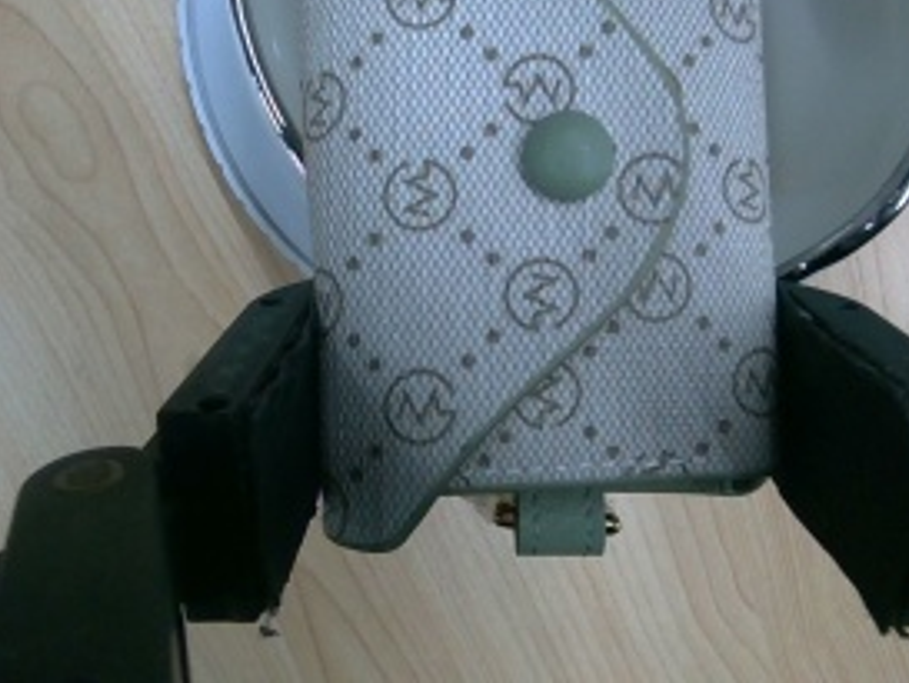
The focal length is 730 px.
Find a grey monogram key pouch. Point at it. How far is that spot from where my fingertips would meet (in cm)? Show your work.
Where the fingertips would meet: at (541, 338), depth ≈ 11.2 cm
Grey monogram key pouch: at (527, 168), depth ≈ 8.2 cm
Ahead = object depth − fingertip depth = 8.2 − 11.2 = -3.0 cm
Right of the fingertips ≈ -0.4 cm
Down from the fingertips ≈ -2.2 cm
Distance = √(ahead² + right² + down²) = √((-3.0)² + (-0.4)² + (-2.2)²) = 3.7 cm
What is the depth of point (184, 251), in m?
0.19
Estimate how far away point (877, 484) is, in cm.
7.3
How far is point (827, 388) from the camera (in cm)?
8.1
